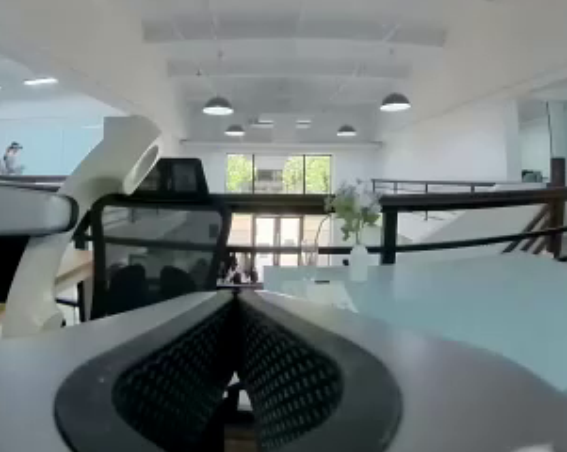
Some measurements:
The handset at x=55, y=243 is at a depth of 16.6 centimetres.
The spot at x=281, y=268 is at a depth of 108.3 centimetres.
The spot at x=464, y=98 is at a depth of 395.5 centimetres.
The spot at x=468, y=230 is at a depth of 267.7 centimetres.
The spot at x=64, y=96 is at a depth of 395.0 centimetres.
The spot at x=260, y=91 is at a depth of 566.7 centimetres.
